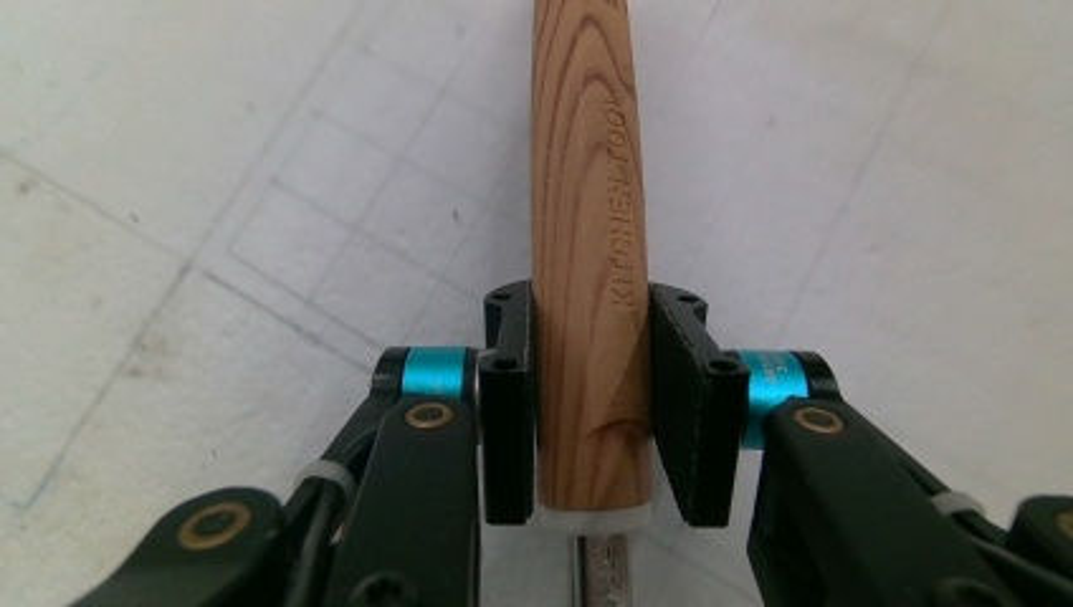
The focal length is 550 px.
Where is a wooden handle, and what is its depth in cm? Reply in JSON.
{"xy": [588, 239], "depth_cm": 8.3}
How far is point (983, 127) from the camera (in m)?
0.12
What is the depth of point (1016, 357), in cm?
11.5
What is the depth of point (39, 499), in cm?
11.7
